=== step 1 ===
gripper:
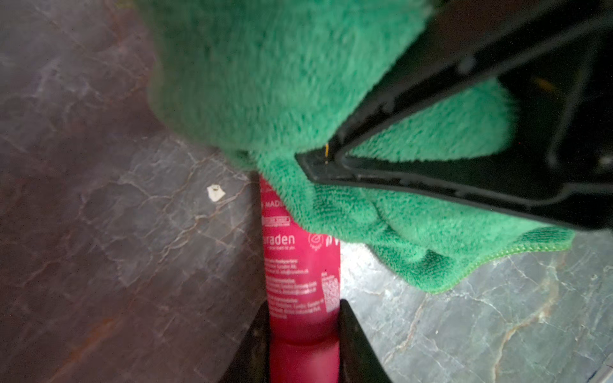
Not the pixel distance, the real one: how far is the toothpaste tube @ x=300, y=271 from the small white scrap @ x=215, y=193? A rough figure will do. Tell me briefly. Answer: Somewhere around 5 cm.
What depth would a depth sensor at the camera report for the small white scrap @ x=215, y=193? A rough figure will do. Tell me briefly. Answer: 10 cm or so.
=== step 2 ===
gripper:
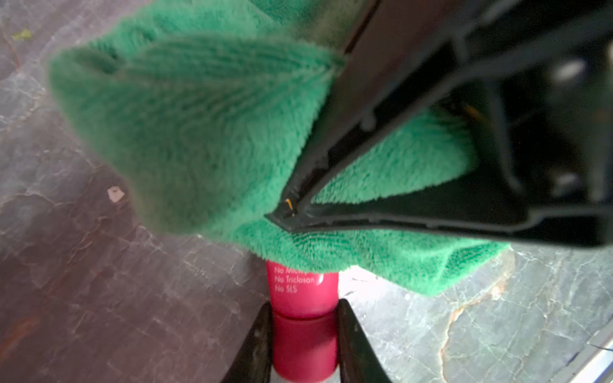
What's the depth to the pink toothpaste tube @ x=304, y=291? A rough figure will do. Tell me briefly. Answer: Close to 8 cm.
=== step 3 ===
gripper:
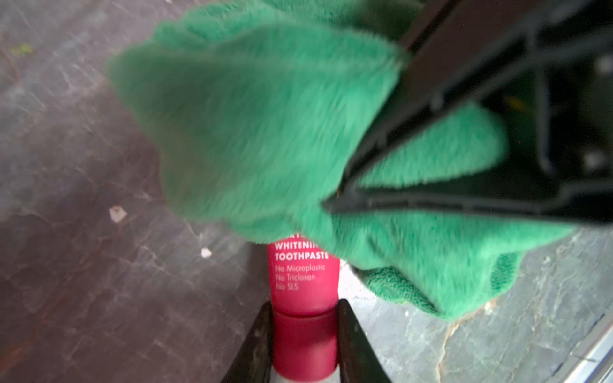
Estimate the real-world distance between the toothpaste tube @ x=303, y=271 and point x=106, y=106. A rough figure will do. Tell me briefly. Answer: Approximately 12 cm.
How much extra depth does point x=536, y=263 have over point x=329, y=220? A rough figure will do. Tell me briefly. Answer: by 5 cm
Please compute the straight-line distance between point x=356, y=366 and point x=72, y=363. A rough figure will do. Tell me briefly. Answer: Roughly 13 cm.
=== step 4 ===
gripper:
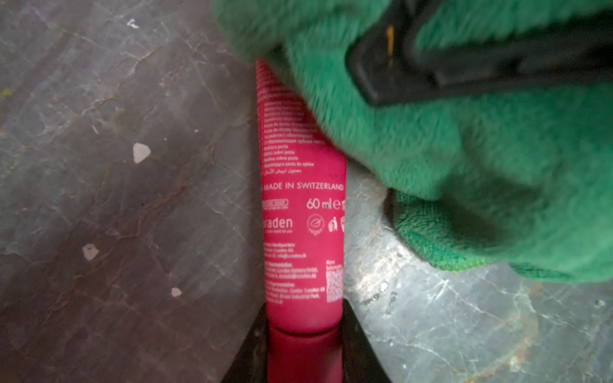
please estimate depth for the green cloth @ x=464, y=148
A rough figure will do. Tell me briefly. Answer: Close to 6 cm.
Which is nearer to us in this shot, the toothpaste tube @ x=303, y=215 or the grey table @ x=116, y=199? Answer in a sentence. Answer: Pretty sure it's the toothpaste tube.
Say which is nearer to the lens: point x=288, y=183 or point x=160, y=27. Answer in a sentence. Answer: That would be point x=288, y=183.
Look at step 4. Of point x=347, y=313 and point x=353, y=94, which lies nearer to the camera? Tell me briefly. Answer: Point x=353, y=94, it seems.
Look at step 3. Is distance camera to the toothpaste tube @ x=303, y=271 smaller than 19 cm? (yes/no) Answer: Yes
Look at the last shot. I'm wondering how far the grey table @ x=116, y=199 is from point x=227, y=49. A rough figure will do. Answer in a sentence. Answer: The distance is about 9 cm.
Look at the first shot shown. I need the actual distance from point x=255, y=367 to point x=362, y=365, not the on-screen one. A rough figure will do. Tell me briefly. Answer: roughly 3 cm
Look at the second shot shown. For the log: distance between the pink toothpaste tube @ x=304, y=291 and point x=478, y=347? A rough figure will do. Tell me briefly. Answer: 11 cm or so.
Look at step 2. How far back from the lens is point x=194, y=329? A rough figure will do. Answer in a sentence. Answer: I'd say 10 cm.
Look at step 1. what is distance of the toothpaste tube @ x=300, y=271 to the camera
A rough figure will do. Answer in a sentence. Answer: The depth is 8 cm.
